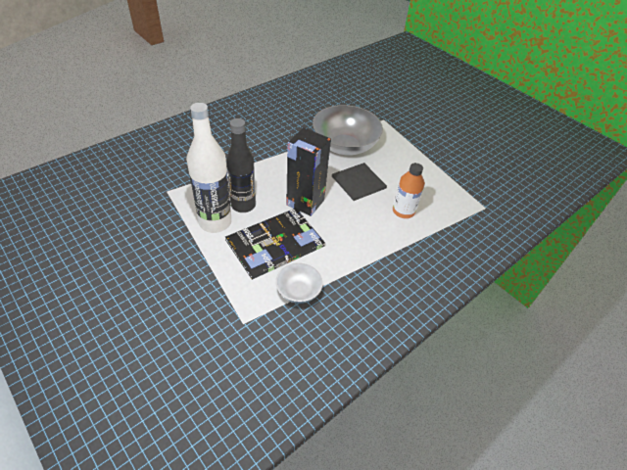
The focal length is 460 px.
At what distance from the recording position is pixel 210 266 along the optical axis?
3.182ft

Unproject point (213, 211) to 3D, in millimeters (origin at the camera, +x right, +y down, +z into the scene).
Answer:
(-215, -49, 982)

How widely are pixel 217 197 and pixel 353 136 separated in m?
0.50

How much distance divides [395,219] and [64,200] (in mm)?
779

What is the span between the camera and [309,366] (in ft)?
2.74

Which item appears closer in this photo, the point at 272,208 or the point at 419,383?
the point at 272,208

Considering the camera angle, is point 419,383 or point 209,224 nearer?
point 209,224

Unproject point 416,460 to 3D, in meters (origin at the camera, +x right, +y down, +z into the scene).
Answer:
(0.340, 0.744, 1.511)

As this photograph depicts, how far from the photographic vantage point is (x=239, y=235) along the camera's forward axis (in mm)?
1016

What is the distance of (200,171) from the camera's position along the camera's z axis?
897mm

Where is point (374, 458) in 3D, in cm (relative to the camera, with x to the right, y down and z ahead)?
(20.1, 73.5, 150.7)

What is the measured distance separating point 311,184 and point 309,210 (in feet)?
0.26

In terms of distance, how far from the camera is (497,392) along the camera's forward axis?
1686mm

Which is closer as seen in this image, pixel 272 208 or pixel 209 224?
pixel 209 224

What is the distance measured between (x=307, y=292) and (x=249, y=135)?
54.6 centimetres

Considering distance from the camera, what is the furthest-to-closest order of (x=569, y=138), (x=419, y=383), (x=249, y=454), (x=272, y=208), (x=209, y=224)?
(x=419, y=383) → (x=569, y=138) → (x=272, y=208) → (x=209, y=224) → (x=249, y=454)

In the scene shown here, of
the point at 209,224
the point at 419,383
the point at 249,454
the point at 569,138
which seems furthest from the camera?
the point at 419,383

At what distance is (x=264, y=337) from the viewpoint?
0.87 m

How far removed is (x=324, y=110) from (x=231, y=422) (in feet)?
2.79

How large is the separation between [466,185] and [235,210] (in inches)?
23.53

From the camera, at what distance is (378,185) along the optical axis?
1.16 meters

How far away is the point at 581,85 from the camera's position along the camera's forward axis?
137.2cm

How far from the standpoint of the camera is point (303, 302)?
895 mm
